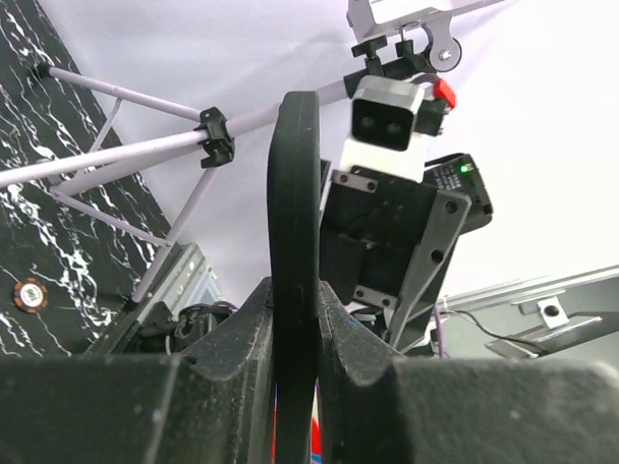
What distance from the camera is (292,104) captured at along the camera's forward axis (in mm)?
104

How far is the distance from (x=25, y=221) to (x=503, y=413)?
1.837ft

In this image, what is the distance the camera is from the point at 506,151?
0.68m

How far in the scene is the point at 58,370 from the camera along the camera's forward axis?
0.03m

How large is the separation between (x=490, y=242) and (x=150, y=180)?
65.6 centimetres

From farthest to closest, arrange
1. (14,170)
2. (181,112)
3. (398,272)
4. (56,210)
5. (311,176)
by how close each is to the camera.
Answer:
(56,210) > (181,112) > (14,170) > (398,272) > (311,176)

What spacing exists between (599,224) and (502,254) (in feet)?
0.57

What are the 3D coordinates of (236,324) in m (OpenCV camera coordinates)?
(-0.018, 0.023, 0.097)

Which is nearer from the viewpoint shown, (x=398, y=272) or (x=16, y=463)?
(x=16, y=463)

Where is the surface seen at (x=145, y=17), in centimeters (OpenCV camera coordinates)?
(-26.2, -34.1, 62.9)

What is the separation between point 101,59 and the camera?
66.5cm

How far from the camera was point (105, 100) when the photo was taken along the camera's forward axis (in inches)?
26.76

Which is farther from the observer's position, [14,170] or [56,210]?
[56,210]

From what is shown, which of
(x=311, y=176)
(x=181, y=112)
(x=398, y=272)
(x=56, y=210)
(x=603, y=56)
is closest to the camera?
(x=311, y=176)

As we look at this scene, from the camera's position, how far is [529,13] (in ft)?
1.90

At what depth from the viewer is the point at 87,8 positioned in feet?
2.07

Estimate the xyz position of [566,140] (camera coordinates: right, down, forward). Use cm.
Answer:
(42.8, -15.1, 66.8)

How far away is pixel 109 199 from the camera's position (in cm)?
61.8

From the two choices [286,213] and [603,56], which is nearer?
[286,213]

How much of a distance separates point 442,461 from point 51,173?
0.41 metres

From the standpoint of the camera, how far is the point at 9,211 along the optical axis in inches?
17.63

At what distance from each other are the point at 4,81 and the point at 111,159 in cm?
26.8

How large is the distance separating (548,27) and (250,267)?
658 millimetres
